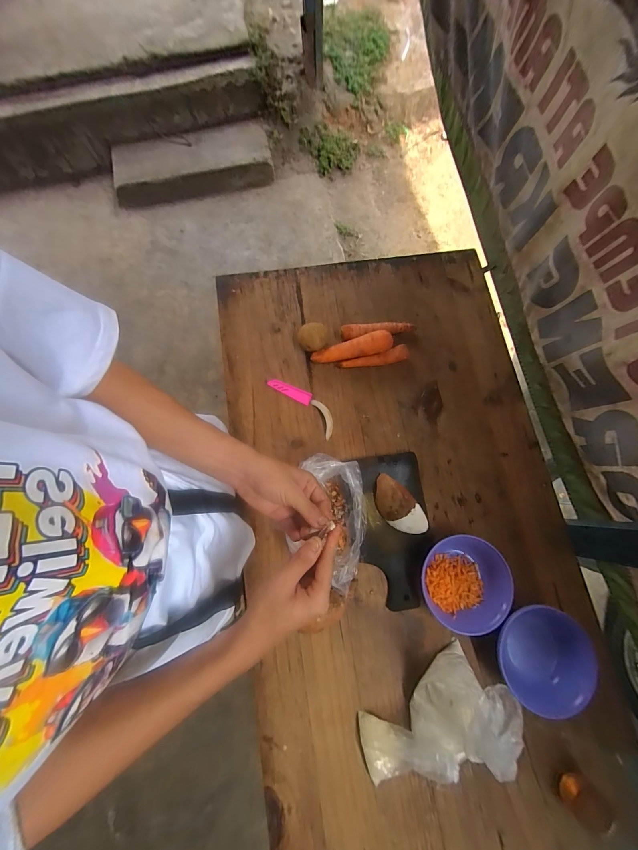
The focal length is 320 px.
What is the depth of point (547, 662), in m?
0.492
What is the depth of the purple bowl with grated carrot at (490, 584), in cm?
53.3
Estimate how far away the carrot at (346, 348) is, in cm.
63.3
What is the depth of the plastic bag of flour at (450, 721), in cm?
44.6
